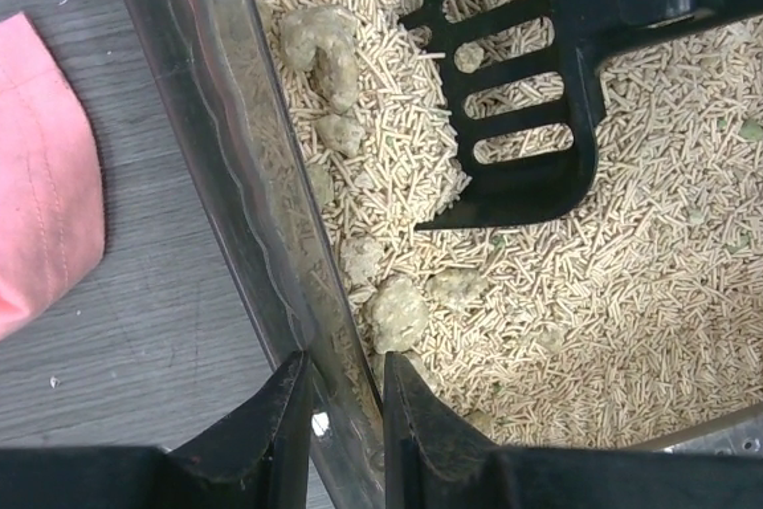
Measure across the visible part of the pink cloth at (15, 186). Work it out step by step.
Real span ≈ 11.1 cm
Edges: (15, 16), (15, 329)
Apparent span = 329 − 16 = 313 px
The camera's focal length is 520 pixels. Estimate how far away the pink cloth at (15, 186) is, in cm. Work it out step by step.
Depth = focal length × real span ÷ apparent span = 520 × 11.1 ÷ 313 = 18.4 cm
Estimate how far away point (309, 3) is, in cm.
17.5
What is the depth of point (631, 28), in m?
0.119
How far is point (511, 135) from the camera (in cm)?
18.9
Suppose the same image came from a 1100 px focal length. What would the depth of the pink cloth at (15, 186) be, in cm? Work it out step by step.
Depth = focal length × real span ÷ apparent span = 1100 × 11.1 ÷ 313 = 39.0 cm
